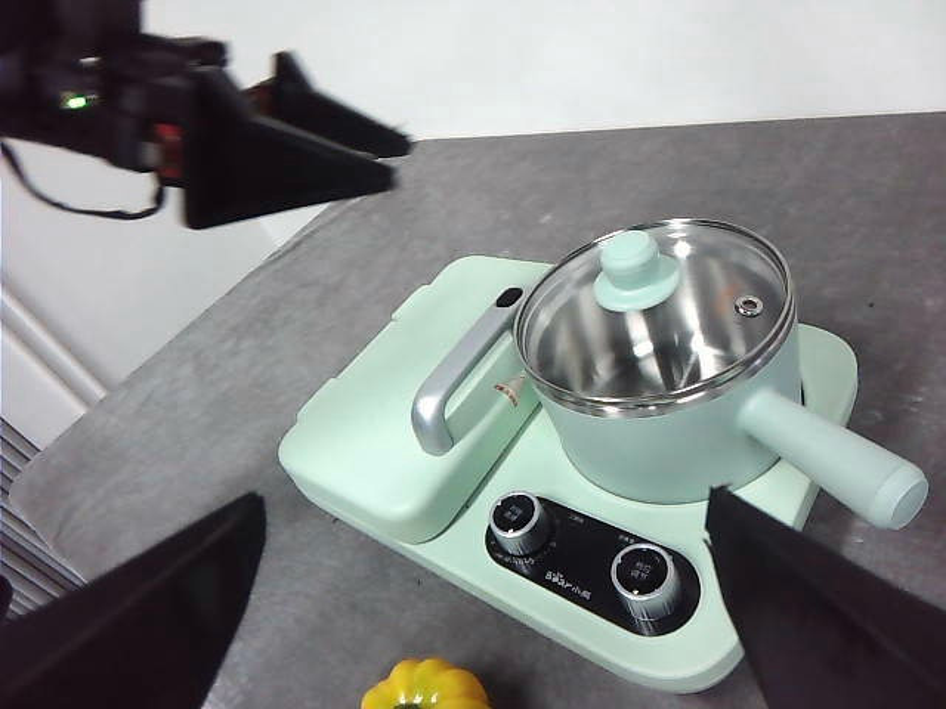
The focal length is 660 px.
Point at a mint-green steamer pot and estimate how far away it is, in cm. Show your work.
Pixel: (688, 303)
Opposite edges: (593, 482), (797, 350)
Span in pixels = sqrt((797 - 593)^2 + (482 - 350)^2) = 243 px
Actual span: about 13.7 cm
Depth = focal length * actual span / span in pixels = 660 * 13.7 / 243 = 37.2 cm
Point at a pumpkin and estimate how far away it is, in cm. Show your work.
Pixel: (432, 683)
Opposite edges: (379, 683), (479, 683)
Span in pixels = 479 - 379 = 100 px
Actual span: about 5.8 cm
Depth = focal length * actual span / span in pixels = 660 * 5.8 / 100 = 38.3 cm
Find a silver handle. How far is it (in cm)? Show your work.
Pixel: (429, 414)
Opposite edges: (421, 446), (486, 310)
Span in pixels = sqrt((486 - 421)^2 + (446 - 310)^2) = 151 px
Actual span: about 10.6 cm
Depth = focal length * actual span / span in pixels = 660 * 10.6 / 151 = 46.3 cm
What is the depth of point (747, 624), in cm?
10.7
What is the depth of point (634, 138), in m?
0.850
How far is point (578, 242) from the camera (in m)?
0.723
